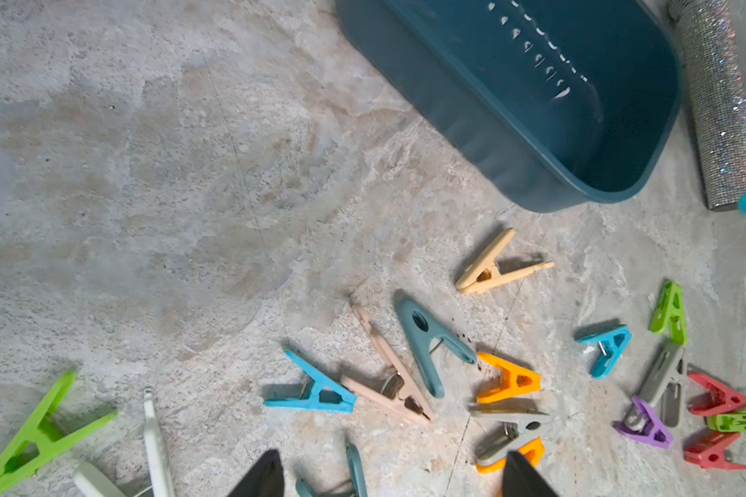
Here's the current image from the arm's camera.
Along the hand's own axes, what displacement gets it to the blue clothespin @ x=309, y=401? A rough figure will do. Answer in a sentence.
It's 4 cm left, 7 cm down and 8 cm forward in the gripper's frame.
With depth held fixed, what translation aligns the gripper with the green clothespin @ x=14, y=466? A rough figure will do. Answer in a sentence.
For a straight-on approach to the green clothespin @ x=14, y=466, shift the end effector 17 cm left and 7 cm down.
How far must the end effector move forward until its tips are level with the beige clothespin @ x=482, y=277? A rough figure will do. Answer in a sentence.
Along the tool axis, the beige clothespin @ x=482, y=277 sits beyond the tool tip by 15 cm.
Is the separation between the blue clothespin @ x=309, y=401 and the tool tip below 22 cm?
Yes
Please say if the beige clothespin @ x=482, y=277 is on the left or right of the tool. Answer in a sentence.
Relative to the end effector, the beige clothespin @ x=482, y=277 falls on the right.
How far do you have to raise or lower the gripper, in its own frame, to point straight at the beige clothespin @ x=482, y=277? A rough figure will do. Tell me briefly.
Shift 4 cm down.
